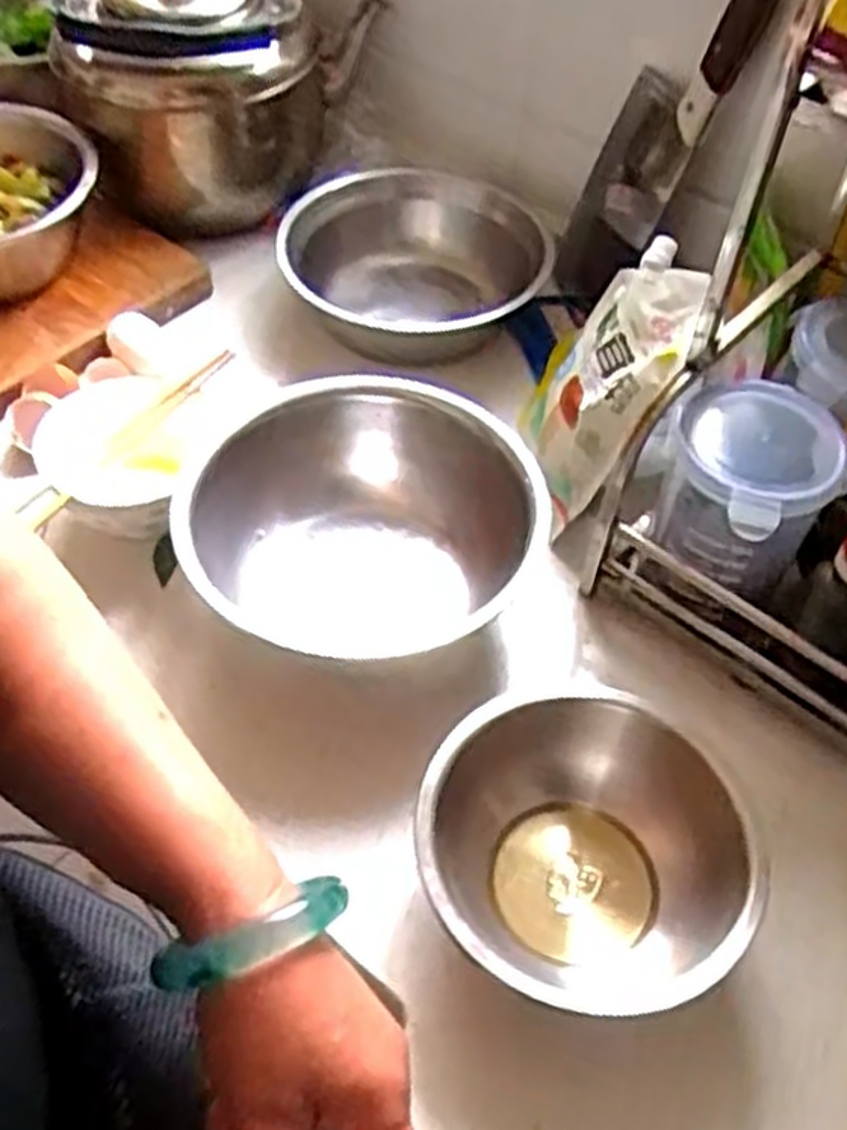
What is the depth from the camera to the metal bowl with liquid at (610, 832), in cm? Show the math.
Opposite edges: (415, 857), (760, 857)
Real size across the view ≈ 18.7 cm
Size in pixels = 760 - 415 = 345 px
Focal length ≈ 1040 px
Depth = focal length · real size / size in pixels = 1040 · 18.7 / 345 = 56.4 cm
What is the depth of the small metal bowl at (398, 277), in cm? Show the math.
Opposite edges: (275, 258), (555, 258)
Real size across the view ≈ 23.8 cm
Size in pixels = 555 - 275 = 280 px
Depth = focal length · real size / size in pixels = 1040 · 23.8 / 280 = 88.4 cm
